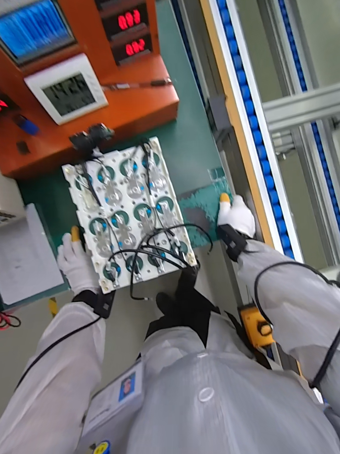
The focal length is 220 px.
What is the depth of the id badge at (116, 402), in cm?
29.1
